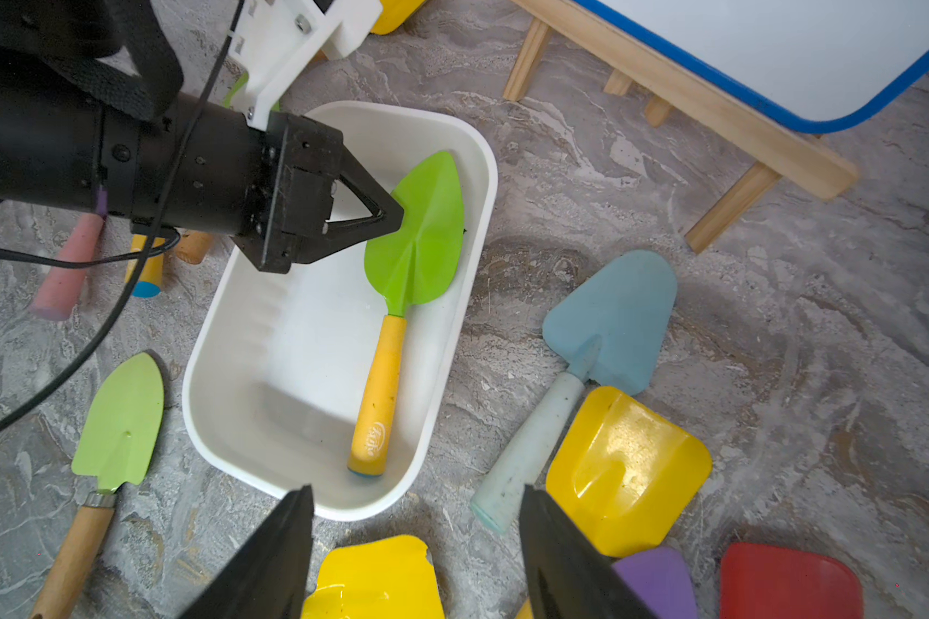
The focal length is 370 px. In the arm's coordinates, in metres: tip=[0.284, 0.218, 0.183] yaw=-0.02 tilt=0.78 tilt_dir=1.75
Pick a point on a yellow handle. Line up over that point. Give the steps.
Yellow handle: pixel (372, 431)
Spot straight below the gripper: (467, 455)
Offset right in the image ~ -0.058 m
Offset up in the image ~ 0.015 m
Image right, in the arm's axes = (cos(yaw), sin(yaw)) = (cos(-0.02), sin(-0.02)) = (1.000, -0.020)
Image up, in the arm's axes = (-sin(yaw), cos(yaw)) = (0.020, 1.000)
Move = offset right * image right + offset up * image up = -0.058 * (1.000, -0.020) + 0.015 * (0.020, 1.000) = (-0.058, 0.016) m
New position = tip + move = (0.284, 0.218) + (-0.058, 0.016) = (0.226, 0.234) m
Distance to move = sqrt((-0.058)**2 + 0.016**2) = 0.060 m
Already lined up (within 0.02 m)? 0.060 >= 0.02, so no
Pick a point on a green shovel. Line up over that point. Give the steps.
Green shovel: pixel (409, 260)
Spot straight below the gripper: (467, 455)
Offset right in the image ~ -0.033 m
Offset up in the image ~ 0.119 m
Image right, in the arm's axes = (cos(yaw), sin(yaw)) = (cos(-0.02), sin(-0.02)) = (1.000, -0.020)
Image up, in the arm's axes = (-sin(yaw), cos(yaw)) = (0.020, 1.000)
Move = offset right * image right + offset up * image up = -0.033 * (1.000, -0.020) + 0.119 * (0.020, 1.000) = (-0.031, 0.120) m
New position = tip + move = (0.284, 0.218) + (-0.031, 0.120) = (0.253, 0.338) m
Distance to move = sqrt((-0.031)**2 + 0.120**2) = 0.124 m
Already lined up (within 0.02 m)? 0.124 >= 0.02, so no
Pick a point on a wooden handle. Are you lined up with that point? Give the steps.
Wooden handle: pixel (81, 544)
Spot straight below the gripper: (467, 455)
Offset right in the image ~ -0.280 m
Offset up in the image ~ -0.064 m
Image right, in the arm's axes = (cos(yaw), sin(yaw)) = (cos(-0.02), sin(-0.02)) = (1.000, -0.020)
Image up, in the arm's axes = (-sin(yaw), cos(yaw)) = (0.020, 1.000)
Move = offset right * image right + offset up * image up = -0.280 * (1.000, -0.020) + (-0.064) * (0.020, 1.000) = (-0.281, -0.058) m
New position = tip + move = (0.284, 0.218) + (-0.281, -0.058) = (0.003, 0.160) m
Distance to move = sqrt((-0.281)**2 + (-0.058)**2) = 0.287 m
Lined up (within 0.02 m)? 0.287 >= 0.02, so no
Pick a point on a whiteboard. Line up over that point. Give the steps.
Whiteboard: pixel (813, 48)
Spot straight below the gripper: (467, 455)
Offset right in the image ~ 0.175 m
Offset up in the image ~ 0.179 m
Image right, in the arm's axes = (cos(yaw), sin(yaw)) = (cos(-0.02), sin(-0.02)) = (1.000, -0.020)
Image up, in the arm's axes = (-sin(yaw), cos(yaw)) = (0.020, 1.000)
Move = offset right * image right + offset up * image up = 0.175 * (1.000, -0.020) + 0.179 * (0.020, 1.000) = (0.179, 0.175) m
New position = tip + move = (0.284, 0.218) + (0.179, 0.175) = (0.463, 0.393) m
Distance to move = sqrt(0.179**2 + 0.175**2) = 0.250 m
Already lined up (within 0.02 m)? 0.250 >= 0.02, so no
